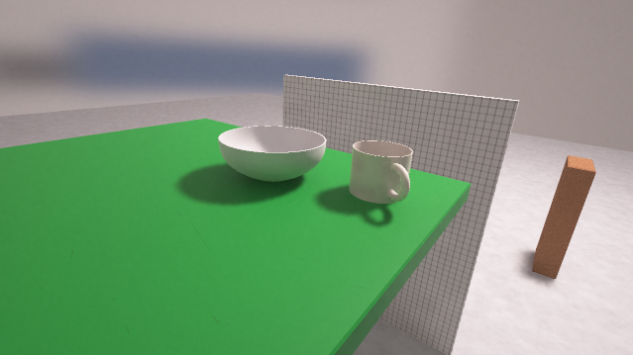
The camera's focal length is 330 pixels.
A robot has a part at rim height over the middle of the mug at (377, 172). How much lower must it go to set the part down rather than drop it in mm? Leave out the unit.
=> 61
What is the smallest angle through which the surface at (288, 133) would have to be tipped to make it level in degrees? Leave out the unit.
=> 82
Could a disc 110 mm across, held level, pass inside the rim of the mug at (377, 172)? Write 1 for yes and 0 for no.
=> 0
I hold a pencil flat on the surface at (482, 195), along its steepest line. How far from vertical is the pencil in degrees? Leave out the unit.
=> 0
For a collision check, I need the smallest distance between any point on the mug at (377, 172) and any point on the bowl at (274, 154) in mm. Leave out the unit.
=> 41
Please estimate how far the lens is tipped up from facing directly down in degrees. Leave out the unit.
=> 69
